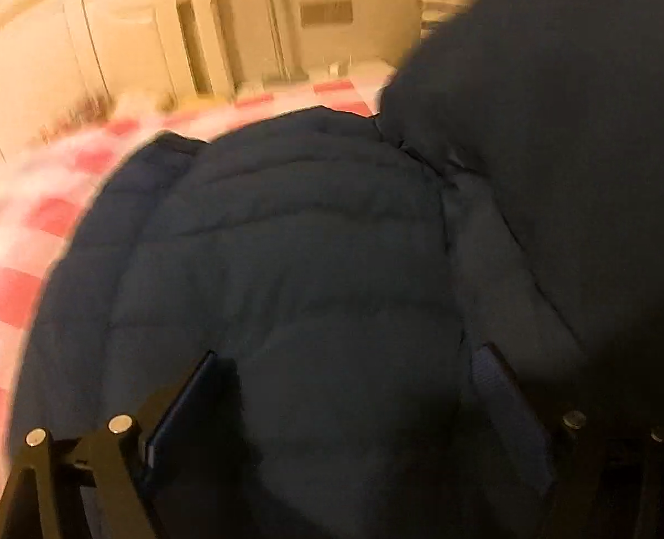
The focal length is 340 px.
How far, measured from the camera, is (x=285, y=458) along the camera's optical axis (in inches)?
3.61

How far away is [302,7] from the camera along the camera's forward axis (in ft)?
2.851

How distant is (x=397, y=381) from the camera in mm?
105

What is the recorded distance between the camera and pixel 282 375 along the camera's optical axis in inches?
4.29

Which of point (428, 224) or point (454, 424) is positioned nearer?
point (454, 424)

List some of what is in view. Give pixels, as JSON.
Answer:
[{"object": "cream carved headboard", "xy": [90, 42]}, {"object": "dark navy quilted puffer jacket", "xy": [283, 241]}]

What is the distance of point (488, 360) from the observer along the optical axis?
96 millimetres

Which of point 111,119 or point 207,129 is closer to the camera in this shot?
point 207,129

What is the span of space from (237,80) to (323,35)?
0.331 m

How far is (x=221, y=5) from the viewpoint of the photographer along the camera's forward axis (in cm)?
80.5

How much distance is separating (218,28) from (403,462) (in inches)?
45.77

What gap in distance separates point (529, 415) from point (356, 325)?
0.066 m

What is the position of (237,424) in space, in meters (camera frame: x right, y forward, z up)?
(-0.031, 0.099, -0.050)

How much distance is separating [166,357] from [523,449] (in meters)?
0.118

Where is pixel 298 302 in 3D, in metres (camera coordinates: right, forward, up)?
(-0.012, 0.124, -0.012)

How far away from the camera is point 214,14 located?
78.6 cm

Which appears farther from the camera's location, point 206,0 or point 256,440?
point 206,0

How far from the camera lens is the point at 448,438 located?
0.095 metres
